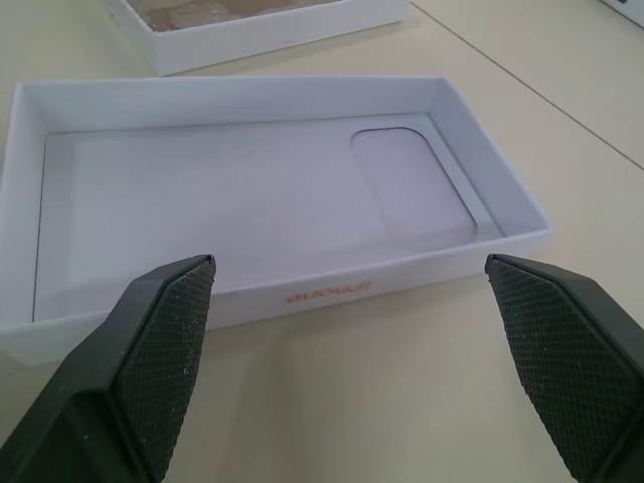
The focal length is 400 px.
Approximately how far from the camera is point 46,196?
0.147m

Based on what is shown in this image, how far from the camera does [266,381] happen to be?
12.2 cm

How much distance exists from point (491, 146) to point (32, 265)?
7.48 inches

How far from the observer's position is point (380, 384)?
0.423 feet

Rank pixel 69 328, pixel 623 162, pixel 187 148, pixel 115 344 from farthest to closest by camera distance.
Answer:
pixel 623 162
pixel 187 148
pixel 69 328
pixel 115 344

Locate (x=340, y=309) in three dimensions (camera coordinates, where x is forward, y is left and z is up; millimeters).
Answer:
(143, -9, -24)

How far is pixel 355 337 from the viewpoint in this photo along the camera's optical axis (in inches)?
5.41

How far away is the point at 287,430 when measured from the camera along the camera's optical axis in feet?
0.380

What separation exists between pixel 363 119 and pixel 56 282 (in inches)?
6.28

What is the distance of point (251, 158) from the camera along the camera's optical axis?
17.9cm

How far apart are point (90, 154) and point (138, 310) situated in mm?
123

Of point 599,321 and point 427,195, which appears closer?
point 599,321

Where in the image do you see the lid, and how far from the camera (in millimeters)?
(253, 192), 168 millimeters

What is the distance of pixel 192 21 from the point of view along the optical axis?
241mm

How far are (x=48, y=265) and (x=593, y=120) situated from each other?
32.4cm

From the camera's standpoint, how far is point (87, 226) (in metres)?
0.143

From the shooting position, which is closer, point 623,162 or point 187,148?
point 187,148

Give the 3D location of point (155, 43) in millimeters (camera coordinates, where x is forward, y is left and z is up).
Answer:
(187, 77, 94)
